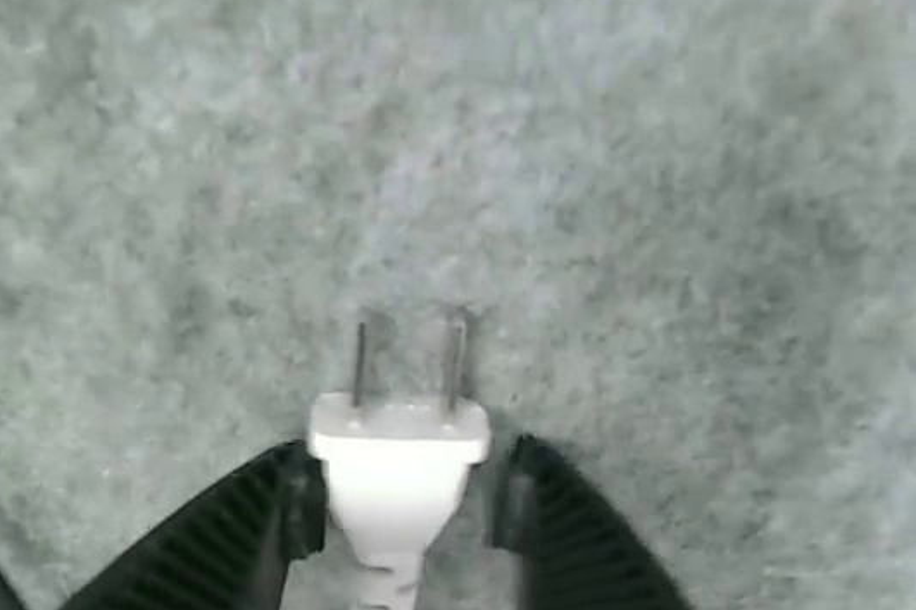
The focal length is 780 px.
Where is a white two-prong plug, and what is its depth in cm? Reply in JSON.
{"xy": [399, 457], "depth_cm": 11.8}
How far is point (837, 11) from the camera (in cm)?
10.2
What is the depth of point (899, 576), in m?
0.145
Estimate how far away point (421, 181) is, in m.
0.108
